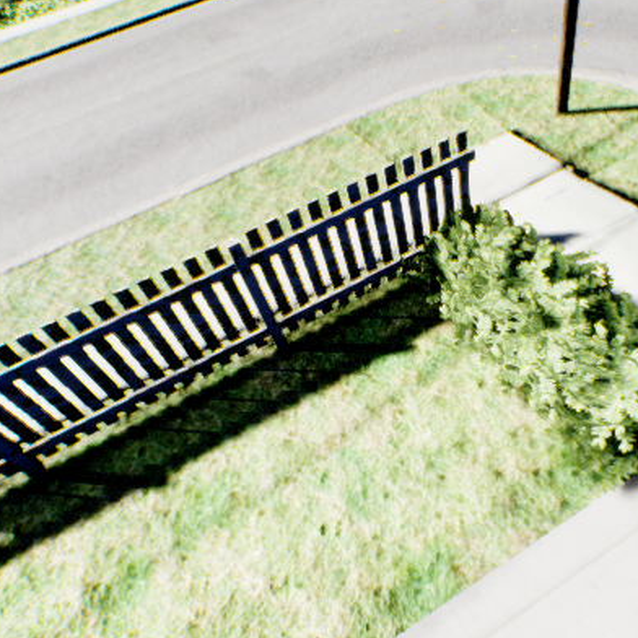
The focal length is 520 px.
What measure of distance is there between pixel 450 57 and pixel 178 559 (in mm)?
8802

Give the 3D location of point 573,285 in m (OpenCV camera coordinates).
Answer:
(2.06, -0.26, 4.01)

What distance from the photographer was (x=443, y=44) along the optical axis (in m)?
9.66

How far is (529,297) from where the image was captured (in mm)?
4263

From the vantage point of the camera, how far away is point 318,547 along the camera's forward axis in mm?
3820

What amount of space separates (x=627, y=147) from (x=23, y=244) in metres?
8.19

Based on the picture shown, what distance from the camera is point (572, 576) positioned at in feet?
10.3

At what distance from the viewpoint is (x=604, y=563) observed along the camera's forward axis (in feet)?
10.3

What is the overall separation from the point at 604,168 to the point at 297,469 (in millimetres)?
4958

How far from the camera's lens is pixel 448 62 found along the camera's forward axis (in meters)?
9.12

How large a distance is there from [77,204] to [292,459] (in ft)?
20.1

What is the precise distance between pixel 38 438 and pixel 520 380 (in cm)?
425

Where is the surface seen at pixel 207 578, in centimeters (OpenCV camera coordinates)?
(-83, 198, 390)

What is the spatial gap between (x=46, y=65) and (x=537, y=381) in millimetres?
14144

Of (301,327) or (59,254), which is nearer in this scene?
(301,327)

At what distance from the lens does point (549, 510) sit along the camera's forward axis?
351 centimetres

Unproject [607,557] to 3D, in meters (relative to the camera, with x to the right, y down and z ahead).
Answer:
(1.97, 1.63, 3.16)

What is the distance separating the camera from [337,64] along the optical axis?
10.2m

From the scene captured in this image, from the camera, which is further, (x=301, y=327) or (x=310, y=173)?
(x=310, y=173)

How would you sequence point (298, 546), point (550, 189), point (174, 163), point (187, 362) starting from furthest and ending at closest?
point (174, 163) → point (550, 189) → point (187, 362) → point (298, 546)

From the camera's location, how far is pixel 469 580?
10.9 ft

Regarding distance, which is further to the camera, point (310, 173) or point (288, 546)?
point (310, 173)

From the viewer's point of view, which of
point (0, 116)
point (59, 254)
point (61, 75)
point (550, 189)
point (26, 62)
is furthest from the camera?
point (26, 62)
